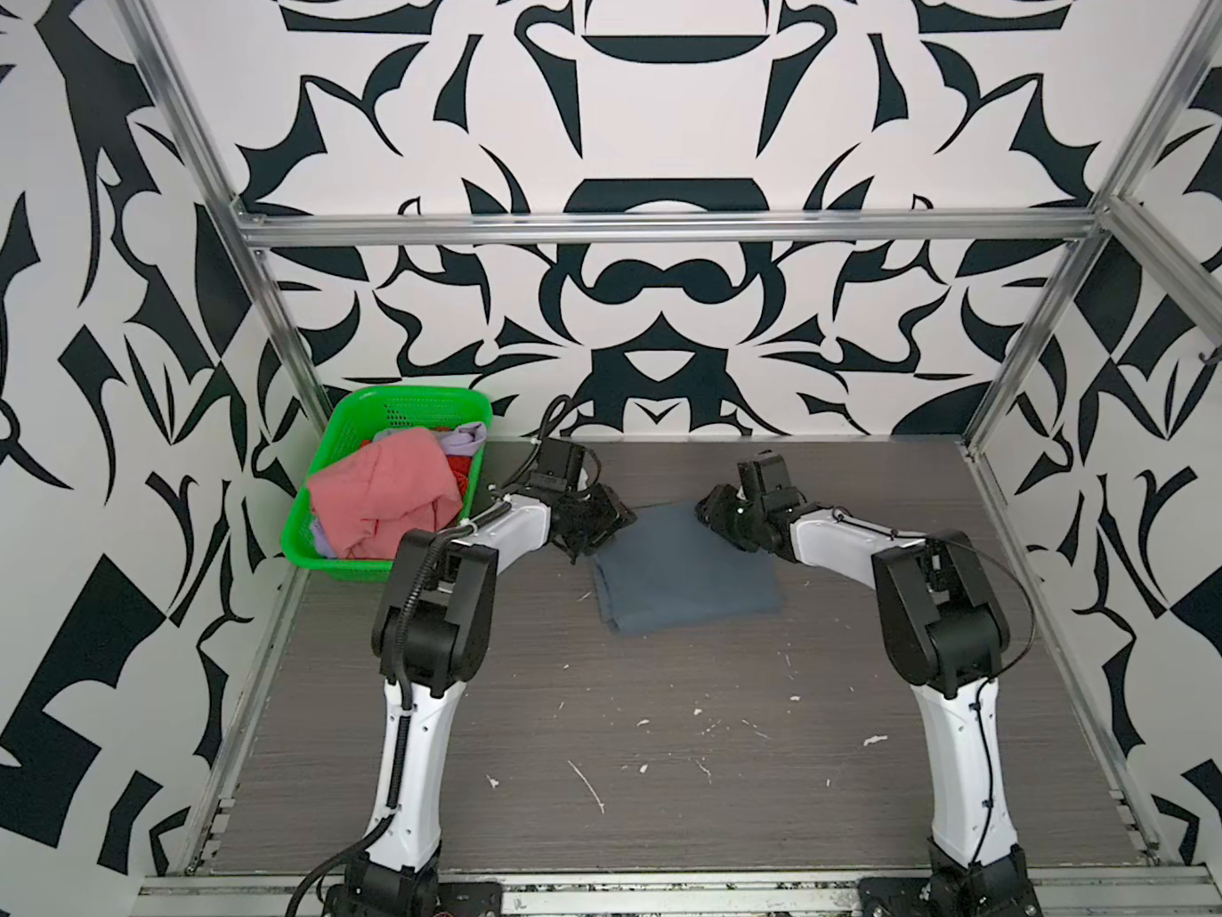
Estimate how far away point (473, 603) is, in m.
0.61
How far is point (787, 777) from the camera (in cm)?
85.9
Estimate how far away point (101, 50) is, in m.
0.73
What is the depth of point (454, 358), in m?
1.15
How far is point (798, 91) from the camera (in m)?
0.84
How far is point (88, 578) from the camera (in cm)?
71.0
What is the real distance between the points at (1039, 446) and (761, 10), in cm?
76.2
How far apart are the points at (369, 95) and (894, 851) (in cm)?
112.0
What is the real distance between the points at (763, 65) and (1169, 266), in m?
0.54
